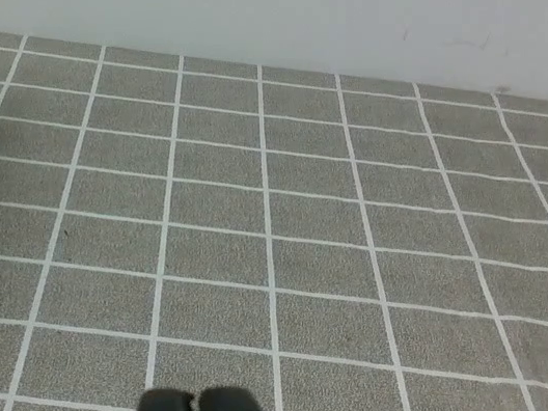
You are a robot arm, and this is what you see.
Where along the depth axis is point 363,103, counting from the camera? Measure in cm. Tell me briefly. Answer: From the viewpoint of this photo, point 363,103 is 58.5 cm away.
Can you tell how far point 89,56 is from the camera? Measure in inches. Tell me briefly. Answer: Point 89,56 sits 22.6 in from the camera.
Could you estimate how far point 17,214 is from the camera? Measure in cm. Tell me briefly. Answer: In this image, the depth of point 17,214 is roughly 42.0 cm.
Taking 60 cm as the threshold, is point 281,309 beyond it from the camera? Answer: nope
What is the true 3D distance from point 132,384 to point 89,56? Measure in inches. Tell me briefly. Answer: A string stretched from point 132,384 to point 89,56 would measure 11.2 in.
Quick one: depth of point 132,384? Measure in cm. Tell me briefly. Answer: From where the picture was taken, point 132,384 is about 34.5 cm away.
